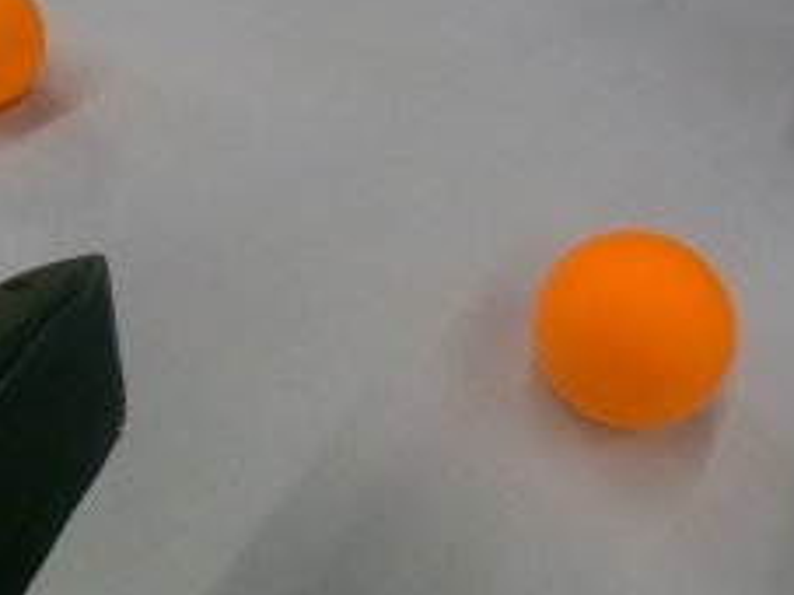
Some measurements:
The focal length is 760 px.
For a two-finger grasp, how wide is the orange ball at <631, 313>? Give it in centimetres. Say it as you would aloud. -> Four centimetres.
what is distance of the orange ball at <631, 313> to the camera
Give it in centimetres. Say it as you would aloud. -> Fourteen centimetres.
